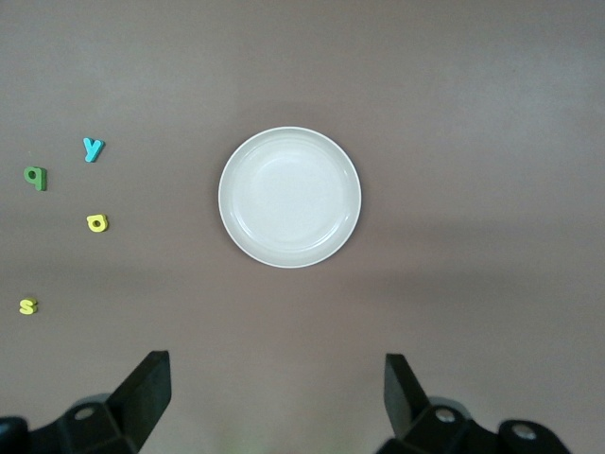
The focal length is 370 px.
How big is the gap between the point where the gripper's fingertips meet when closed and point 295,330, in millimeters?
430

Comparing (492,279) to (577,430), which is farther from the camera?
(577,430)

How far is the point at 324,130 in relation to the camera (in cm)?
51.1

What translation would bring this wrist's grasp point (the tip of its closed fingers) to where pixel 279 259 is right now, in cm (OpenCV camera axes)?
(-2.7, -1.4, 37.6)

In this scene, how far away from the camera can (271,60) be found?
48.8 cm

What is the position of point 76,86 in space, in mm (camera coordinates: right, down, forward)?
(-311, -193, 492)

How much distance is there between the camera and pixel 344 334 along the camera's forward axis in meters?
0.584

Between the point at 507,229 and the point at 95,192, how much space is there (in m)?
0.611

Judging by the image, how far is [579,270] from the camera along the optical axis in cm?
56.4

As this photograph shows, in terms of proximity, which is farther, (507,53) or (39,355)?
(39,355)

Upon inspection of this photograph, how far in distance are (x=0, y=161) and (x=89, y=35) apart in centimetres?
22.0

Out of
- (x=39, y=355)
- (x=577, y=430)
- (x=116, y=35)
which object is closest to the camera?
(x=116, y=35)

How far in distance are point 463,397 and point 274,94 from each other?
1.884ft

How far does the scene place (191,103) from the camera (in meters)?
0.500

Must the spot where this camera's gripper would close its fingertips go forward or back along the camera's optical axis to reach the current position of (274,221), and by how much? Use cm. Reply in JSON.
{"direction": "forward", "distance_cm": 37.2}

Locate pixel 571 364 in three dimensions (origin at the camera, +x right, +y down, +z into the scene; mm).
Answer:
(442, 226, 601)

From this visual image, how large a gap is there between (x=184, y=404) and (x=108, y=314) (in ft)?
0.648

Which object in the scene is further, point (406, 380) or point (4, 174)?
point (4, 174)

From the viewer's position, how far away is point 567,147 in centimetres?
52.1

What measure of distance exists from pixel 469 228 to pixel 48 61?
63.2 centimetres

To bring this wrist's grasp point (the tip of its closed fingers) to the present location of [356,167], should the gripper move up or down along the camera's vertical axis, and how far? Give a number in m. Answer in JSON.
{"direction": "up", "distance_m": 0.146}

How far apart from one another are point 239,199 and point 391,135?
233 mm

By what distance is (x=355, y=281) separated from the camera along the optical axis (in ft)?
1.848

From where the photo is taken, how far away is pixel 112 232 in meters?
0.540

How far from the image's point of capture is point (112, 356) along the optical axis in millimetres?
589

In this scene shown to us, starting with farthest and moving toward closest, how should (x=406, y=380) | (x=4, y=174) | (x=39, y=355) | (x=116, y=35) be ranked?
1. (x=39, y=355)
2. (x=4, y=174)
3. (x=116, y=35)
4. (x=406, y=380)

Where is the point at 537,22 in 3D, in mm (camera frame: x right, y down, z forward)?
(310, -275, 483)
